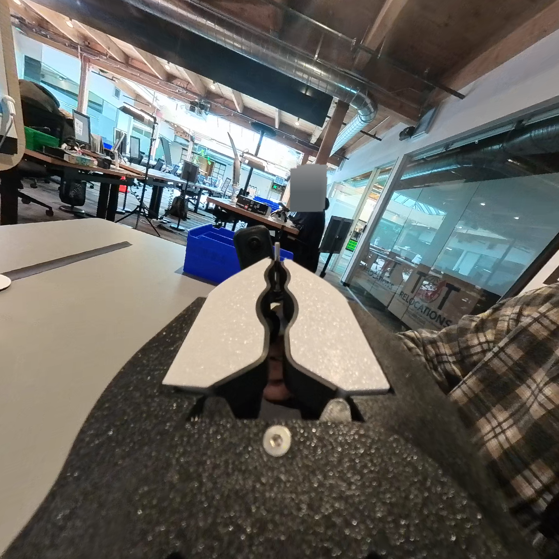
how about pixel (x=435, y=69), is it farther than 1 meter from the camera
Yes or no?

Yes

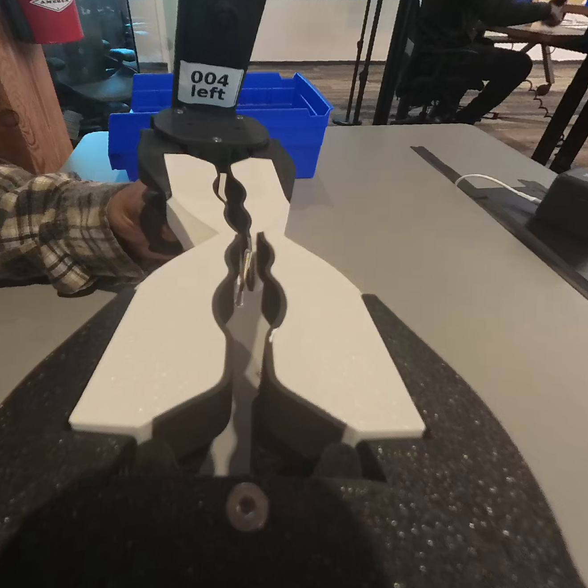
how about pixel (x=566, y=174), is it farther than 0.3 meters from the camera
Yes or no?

Yes

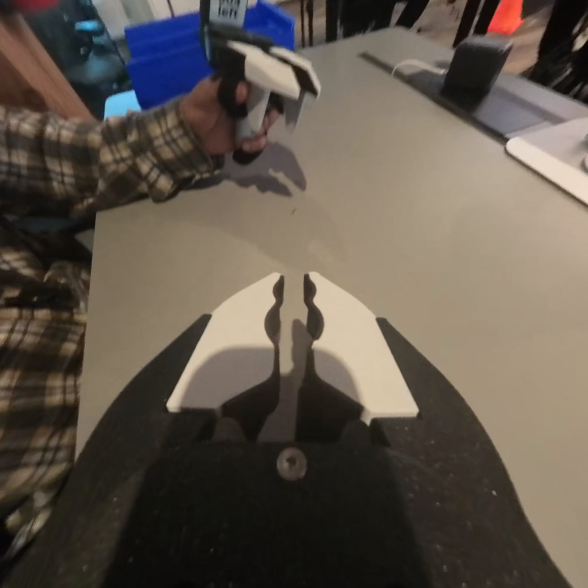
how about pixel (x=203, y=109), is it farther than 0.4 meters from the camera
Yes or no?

No

